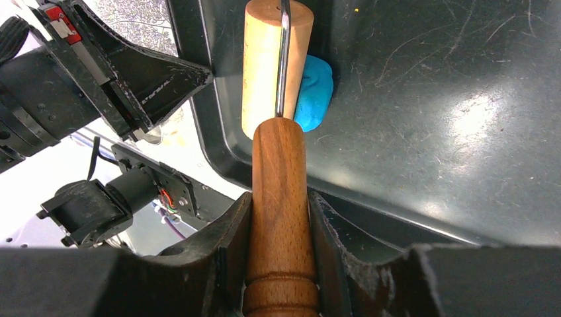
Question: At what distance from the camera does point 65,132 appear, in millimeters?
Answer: Roughly 200 millimeters.

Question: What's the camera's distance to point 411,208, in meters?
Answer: Roughly 0.233 meters.

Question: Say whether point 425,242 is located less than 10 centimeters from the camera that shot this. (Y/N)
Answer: N.

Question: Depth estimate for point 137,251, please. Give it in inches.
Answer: Roughly 33.1 inches.

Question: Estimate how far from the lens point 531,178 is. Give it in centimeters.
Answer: Roughly 17.3 centimeters.

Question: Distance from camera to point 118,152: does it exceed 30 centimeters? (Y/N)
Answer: Y.

